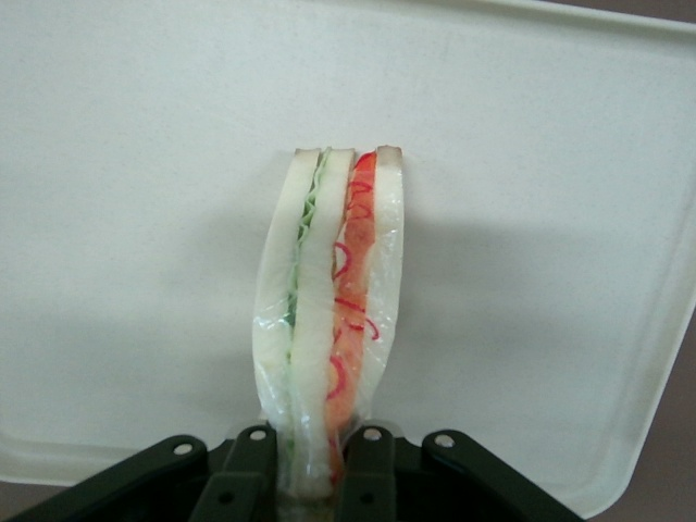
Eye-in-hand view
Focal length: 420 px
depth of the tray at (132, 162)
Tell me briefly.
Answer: Somewhere near 19.1 centimetres.
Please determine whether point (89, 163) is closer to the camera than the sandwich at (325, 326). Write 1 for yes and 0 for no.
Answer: 0
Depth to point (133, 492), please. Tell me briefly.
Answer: 9.7 centimetres, roughly.
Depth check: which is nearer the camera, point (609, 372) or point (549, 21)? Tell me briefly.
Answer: Point (549, 21), it seems.
